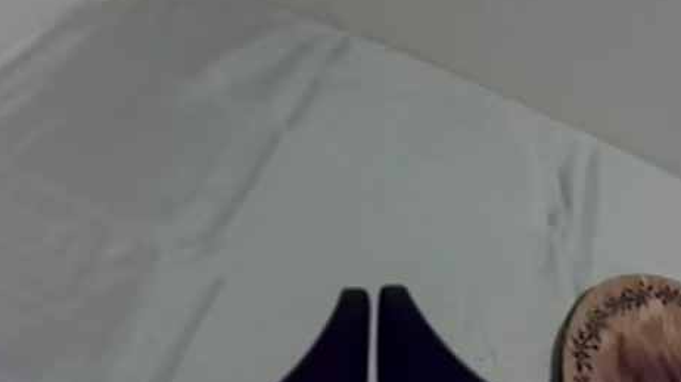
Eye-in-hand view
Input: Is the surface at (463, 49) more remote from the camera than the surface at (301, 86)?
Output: Yes.
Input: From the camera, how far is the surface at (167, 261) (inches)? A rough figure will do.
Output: Approx. 14 inches.
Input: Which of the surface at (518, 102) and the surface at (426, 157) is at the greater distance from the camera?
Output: The surface at (518, 102).
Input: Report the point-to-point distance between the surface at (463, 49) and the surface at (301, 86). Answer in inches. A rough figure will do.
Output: Approx. 8 inches.
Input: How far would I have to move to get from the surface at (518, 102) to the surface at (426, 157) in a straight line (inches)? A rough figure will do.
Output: Approx. 8 inches.
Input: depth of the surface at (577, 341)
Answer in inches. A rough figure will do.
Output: Approx. 15 inches.
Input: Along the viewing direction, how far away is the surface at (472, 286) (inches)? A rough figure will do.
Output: Approx. 16 inches.
